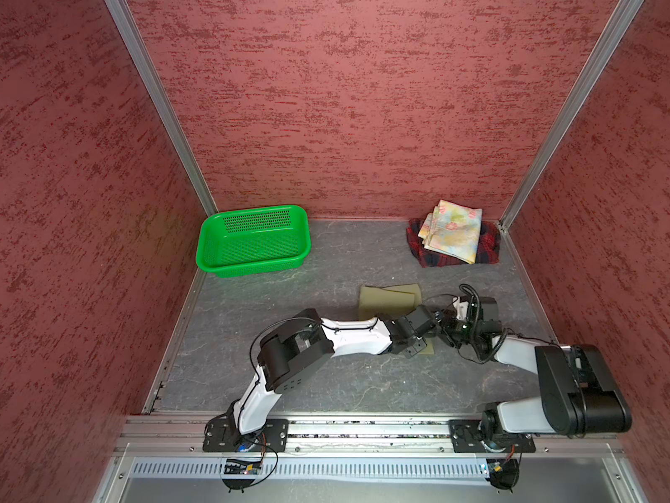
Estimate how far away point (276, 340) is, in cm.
52.5
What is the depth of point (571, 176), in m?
0.922
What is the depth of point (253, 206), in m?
1.216
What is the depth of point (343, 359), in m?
0.881
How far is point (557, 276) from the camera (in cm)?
98.4
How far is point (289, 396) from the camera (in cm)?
81.3
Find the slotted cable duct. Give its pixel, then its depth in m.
(476, 468), 0.718 m
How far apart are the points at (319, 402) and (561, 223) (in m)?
0.916
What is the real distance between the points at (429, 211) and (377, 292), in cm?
43.6
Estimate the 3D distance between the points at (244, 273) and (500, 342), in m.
0.792
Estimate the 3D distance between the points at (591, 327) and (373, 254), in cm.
68.2
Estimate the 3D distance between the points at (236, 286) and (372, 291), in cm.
46.3
